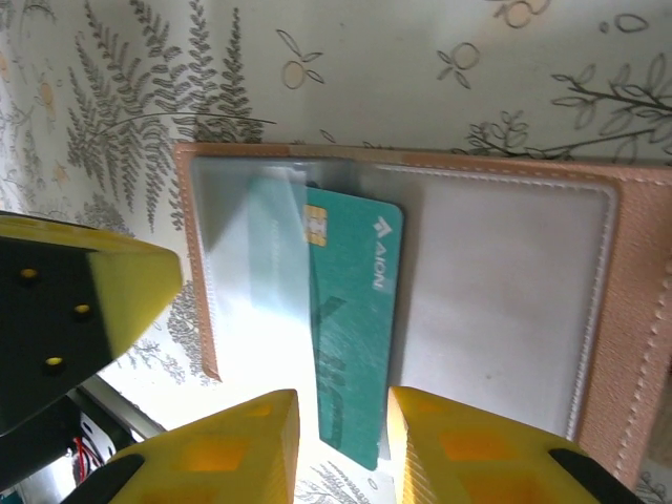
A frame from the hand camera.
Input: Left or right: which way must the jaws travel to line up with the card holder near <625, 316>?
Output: Right
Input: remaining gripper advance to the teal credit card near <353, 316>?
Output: 0.034 m
